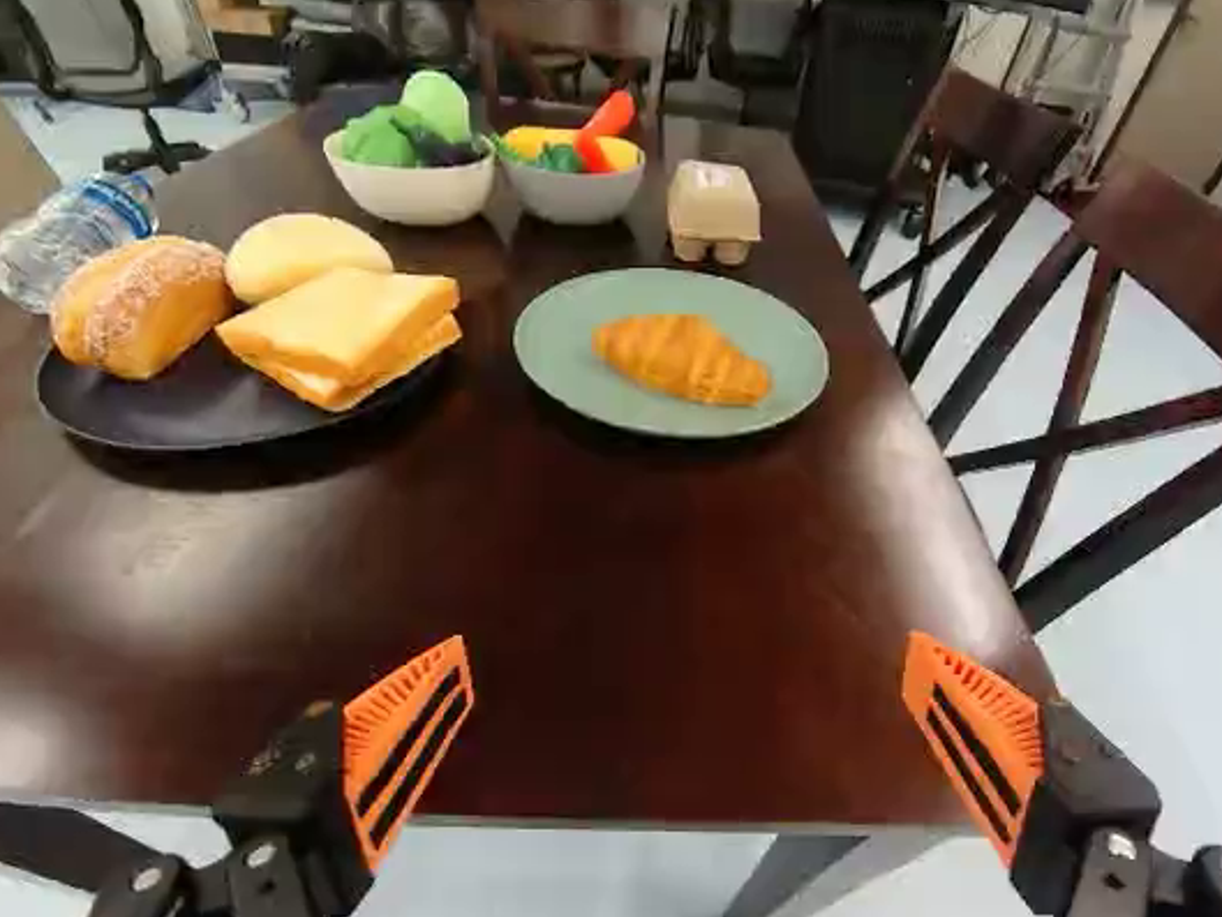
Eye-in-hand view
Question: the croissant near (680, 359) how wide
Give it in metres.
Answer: 0.065 m

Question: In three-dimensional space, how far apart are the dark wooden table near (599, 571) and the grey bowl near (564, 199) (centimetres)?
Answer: 46.6 cm

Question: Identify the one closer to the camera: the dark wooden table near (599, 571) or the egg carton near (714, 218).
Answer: the dark wooden table

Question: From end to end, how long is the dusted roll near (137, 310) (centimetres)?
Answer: 12.5 cm

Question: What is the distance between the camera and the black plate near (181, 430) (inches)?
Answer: 13.3 in

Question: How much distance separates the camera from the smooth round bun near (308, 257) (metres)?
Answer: 0.406 m

